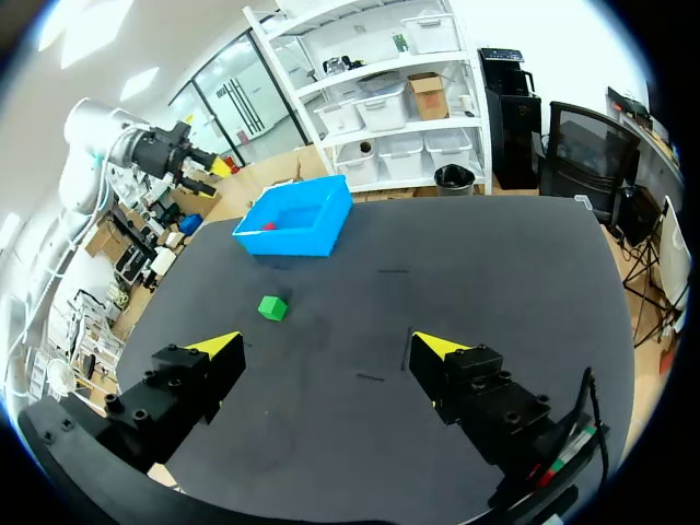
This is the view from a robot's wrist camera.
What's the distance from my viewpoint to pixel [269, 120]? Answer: 318 centimeters
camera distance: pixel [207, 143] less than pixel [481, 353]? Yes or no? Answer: no
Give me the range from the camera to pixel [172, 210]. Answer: 302 centimeters
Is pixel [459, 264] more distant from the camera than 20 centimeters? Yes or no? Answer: yes
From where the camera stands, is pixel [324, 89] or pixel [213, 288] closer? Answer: pixel [213, 288]
